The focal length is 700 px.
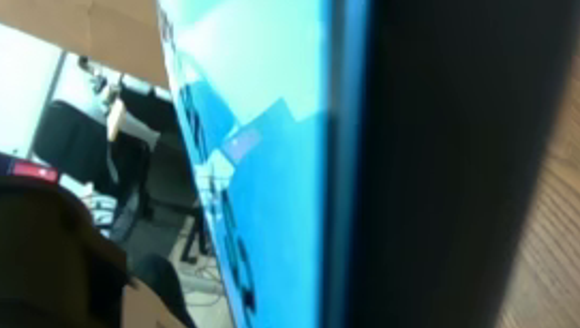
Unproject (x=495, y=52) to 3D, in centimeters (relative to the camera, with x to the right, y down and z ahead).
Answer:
(1.1, -0.6, 3.8)

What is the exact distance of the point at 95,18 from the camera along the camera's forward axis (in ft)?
2.47

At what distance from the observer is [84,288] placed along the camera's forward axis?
28.4 centimetres

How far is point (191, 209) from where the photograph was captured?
3469mm

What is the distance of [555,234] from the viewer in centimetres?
52.2

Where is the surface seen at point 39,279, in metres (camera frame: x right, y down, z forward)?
(-0.095, 0.044, 0.261)

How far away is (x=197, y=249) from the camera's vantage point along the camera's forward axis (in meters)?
3.50

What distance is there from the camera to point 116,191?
10.876 feet

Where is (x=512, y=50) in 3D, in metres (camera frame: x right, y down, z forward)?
(0.012, -0.006, 0.038)

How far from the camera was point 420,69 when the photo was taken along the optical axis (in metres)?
0.04

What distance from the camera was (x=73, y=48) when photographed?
0.75m

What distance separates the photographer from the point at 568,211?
0.52 metres
